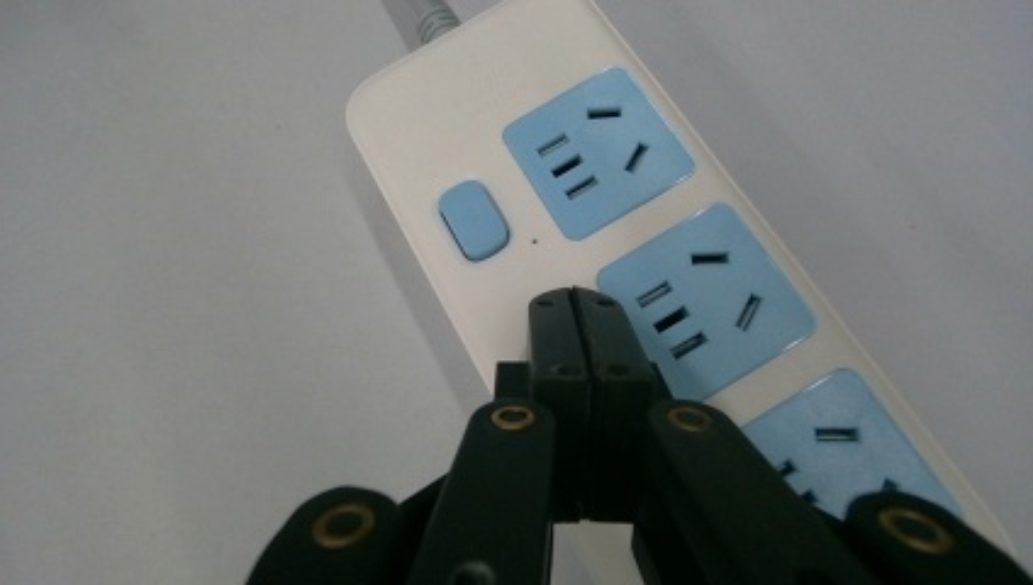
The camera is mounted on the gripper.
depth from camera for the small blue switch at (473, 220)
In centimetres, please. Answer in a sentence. Measured from the camera, the small blue switch at (473, 220) is 12.0 cm away.
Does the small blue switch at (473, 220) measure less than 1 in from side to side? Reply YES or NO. YES.
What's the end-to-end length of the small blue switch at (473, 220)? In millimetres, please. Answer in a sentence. At its longest, the small blue switch at (473, 220) measures roughly 19 mm.
